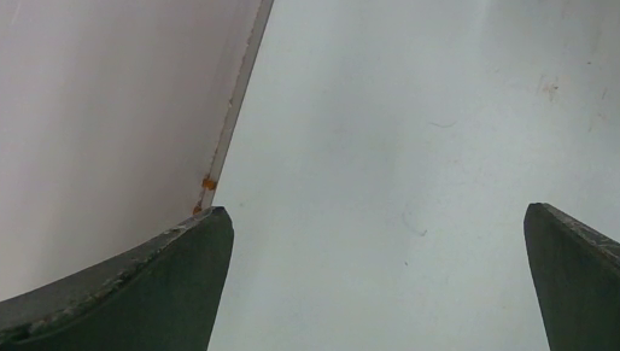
I want to know how far the point at 150,210 is from the wall at 48,44. Use inches. Reply in plain English.
Measured in 3D, the distance from the point at 150,210 to the wall at 48,44 is 4.9 inches.
The point at 31,212 is it farther from camera than the point at 527,291?
Yep
How far does the wall at 48,44 lie from the point of view of this shot? Use inches. Reply in plain English.
The camera sees the wall at 48,44 at a depth of 10.6 inches.
Depth estimate for the point at 150,210, please. Use inches. Reply in plain English.
The depth of the point at 150,210 is 13.9 inches.
